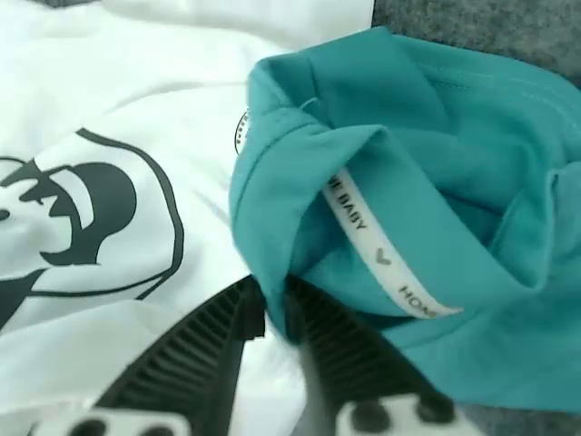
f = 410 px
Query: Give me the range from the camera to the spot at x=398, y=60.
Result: The spot at x=398, y=60 sits about 6.3 in away.
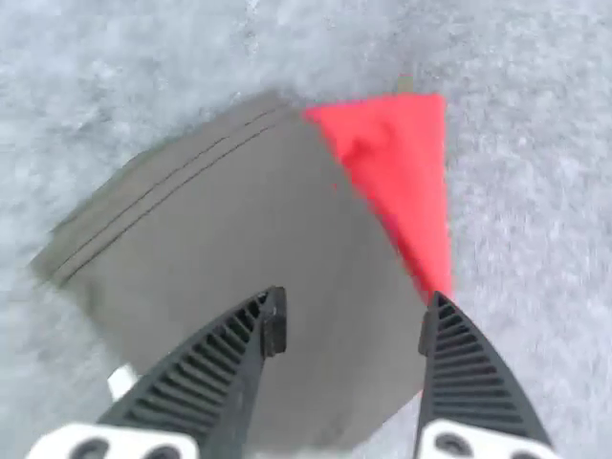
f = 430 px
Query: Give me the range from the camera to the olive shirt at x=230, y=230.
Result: The olive shirt at x=230, y=230 sits about 8.5 in away.
